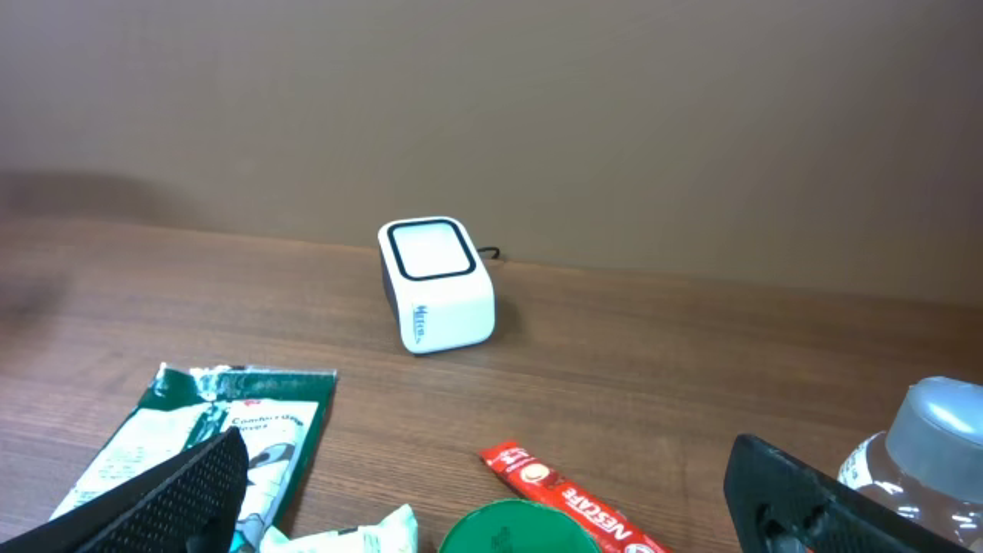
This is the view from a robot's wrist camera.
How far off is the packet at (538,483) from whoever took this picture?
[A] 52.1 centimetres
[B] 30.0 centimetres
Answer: B
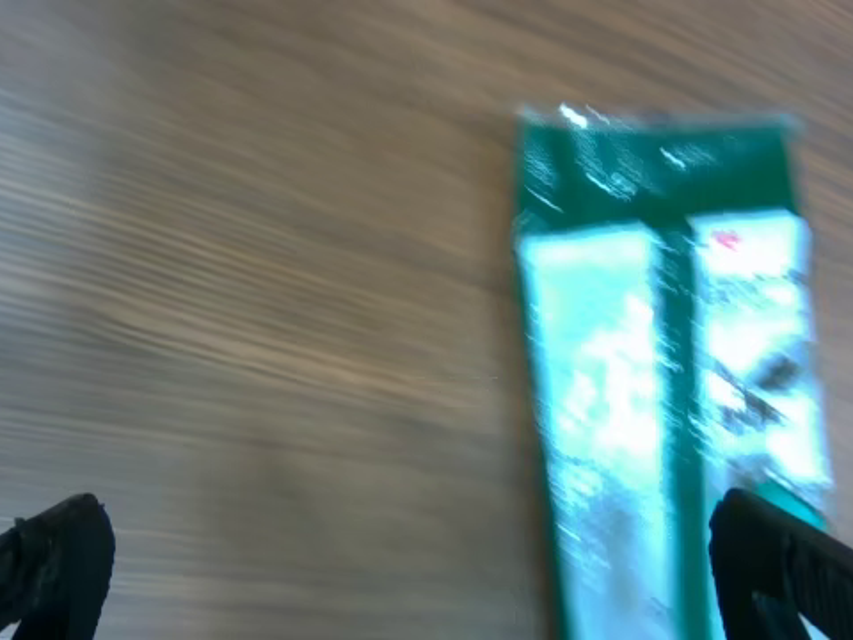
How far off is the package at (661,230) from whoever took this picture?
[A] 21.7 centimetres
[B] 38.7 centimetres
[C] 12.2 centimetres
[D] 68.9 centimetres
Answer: A
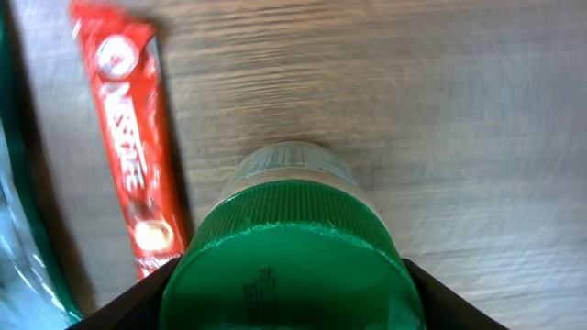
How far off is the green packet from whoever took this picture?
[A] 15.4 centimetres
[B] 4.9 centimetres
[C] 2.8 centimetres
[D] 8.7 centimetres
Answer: A
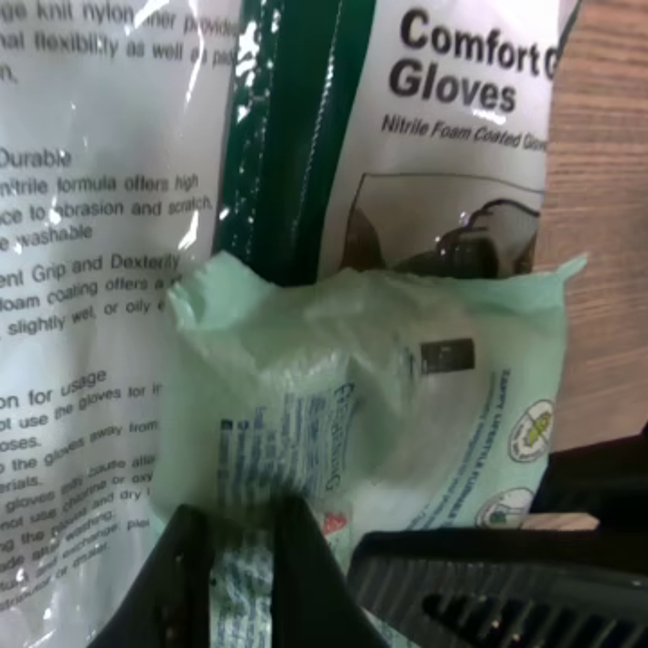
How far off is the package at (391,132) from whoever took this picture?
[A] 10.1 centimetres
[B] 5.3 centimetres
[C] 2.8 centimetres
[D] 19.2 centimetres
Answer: A
